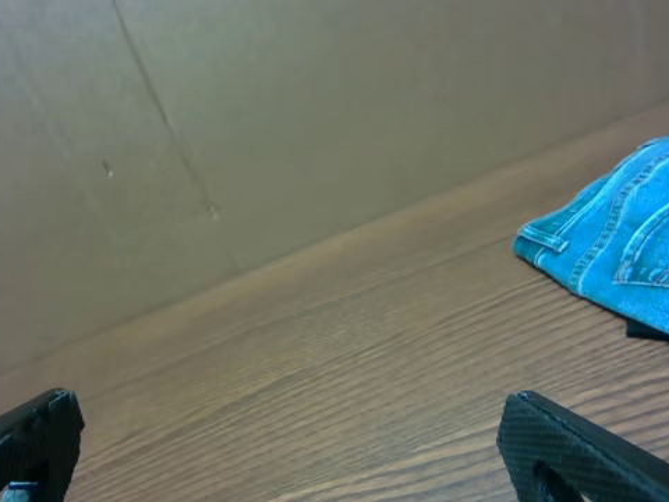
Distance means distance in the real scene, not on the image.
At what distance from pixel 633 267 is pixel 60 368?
66.0 centimetres

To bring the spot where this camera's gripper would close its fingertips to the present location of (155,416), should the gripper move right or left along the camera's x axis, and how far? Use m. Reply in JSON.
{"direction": "left", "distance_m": 0.166}

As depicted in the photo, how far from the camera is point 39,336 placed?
636 millimetres

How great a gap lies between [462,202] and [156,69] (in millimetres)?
416

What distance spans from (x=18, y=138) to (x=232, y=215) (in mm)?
287

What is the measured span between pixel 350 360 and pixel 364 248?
0.205 meters

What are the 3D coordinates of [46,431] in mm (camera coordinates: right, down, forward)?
(-53, 33, 78)

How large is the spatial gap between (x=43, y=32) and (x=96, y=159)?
156 mm

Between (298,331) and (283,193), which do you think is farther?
(283,193)

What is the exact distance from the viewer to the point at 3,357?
640mm

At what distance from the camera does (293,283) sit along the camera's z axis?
563mm

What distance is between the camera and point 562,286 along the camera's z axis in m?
0.388

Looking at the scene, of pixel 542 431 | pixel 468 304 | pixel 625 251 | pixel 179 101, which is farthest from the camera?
pixel 179 101

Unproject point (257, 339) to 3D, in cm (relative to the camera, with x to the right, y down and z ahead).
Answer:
(-8.4, 9.6, 48.3)

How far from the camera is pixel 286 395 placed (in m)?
0.389

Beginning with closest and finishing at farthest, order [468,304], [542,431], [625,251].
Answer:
[542,431], [625,251], [468,304]

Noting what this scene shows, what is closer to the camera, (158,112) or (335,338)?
(335,338)

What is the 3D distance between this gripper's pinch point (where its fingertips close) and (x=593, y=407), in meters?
0.259

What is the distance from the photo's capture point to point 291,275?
584 millimetres

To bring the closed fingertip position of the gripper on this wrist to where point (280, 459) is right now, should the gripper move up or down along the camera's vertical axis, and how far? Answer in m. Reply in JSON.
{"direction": "down", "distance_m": 0.119}

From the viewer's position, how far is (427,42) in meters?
0.576

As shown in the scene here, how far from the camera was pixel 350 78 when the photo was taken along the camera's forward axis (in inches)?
22.69

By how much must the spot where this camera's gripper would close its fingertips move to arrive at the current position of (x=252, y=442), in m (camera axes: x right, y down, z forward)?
(-0.055, 0.118, 0.259)

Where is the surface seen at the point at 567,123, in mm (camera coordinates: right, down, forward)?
(311, -171, 636)

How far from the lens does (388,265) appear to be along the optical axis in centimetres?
51.9

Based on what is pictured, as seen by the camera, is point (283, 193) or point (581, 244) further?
point (283, 193)

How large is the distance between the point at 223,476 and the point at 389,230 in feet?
1.186
